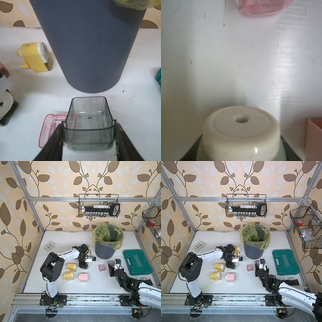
Q: Quick check: how far is the point at (67,108) from the grey bin at pixel (90,49)? A rough figure will do. Spell it out.
A: Six inches.
Q: Quick check: how far is the point at (153,131) from the point at (35,155)? A rough figure will do. Spell it out.
A: Ten inches.
Q: Quick check: how far is the point at (2,11) from the point at (33,155)? A rough figure will do. Spell it out.
A: Twenty-nine inches.
Q: Quick check: how far is the point at (61,80) from the point at (33,124)? A rough figure will do. Spell it out.
A: Five inches.
Q: How far is the grey bin at pixel (90,49) from where the picture was taken? A rough figure will do. Spell it out.
A: Five inches.
Q: In this image, is the point at (33,155) over 10 inches away from the camera?
A: No.
